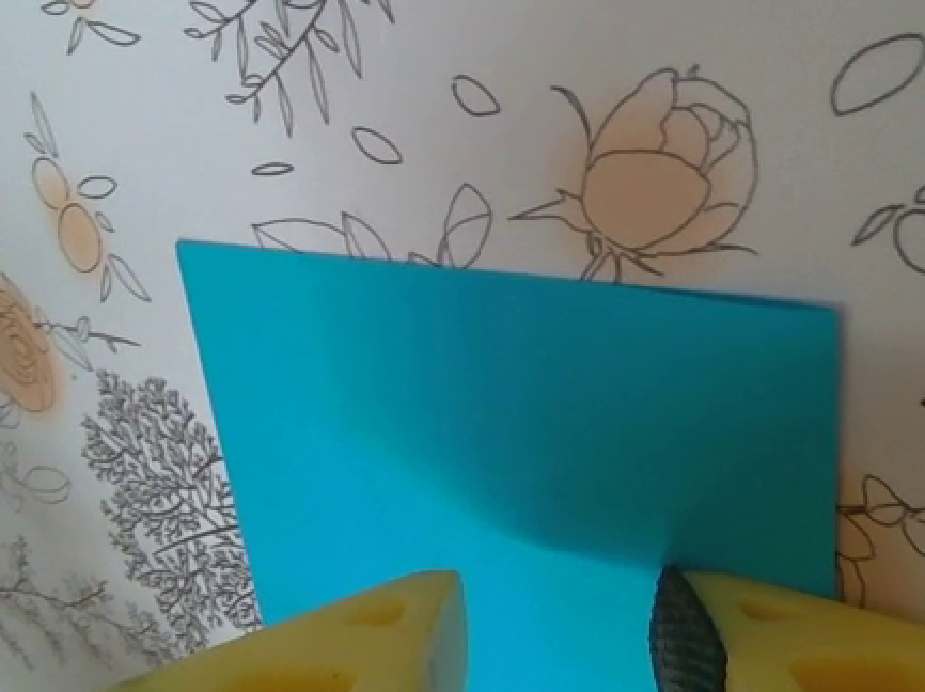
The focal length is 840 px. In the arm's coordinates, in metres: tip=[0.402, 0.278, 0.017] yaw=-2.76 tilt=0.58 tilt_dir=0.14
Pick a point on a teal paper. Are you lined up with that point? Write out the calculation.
Teal paper: pixel (552, 441)
Spot straight below the gripper: (595, 583)
Error right in the image: about -0.006 m
Error up in the image: about 0.017 m
Image right, in the arm's axes = (cos(yaw), sin(yaw)) = (cos(-2.76), sin(-2.76)) = (-0.928, -0.372)
Image up, in the arm's axes = (-sin(yaw), cos(yaw)) = (0.372, -0.928)
Move = error right * image right + error up * image up = -0.006 * (-0.928, -0.372) + 0.017 * (0.372, -0.928) = (0.012, -0.014) m
Target = tip + move = (0.402, 0.278) + (0.012, -0.014) = (0.414, 0.264) m
Length of the move = sqrt(0.012^2 + (-0.014)^2) = 0.018 m
Lined up (within 0.02 m)? 0.018 < 0.02, so yes
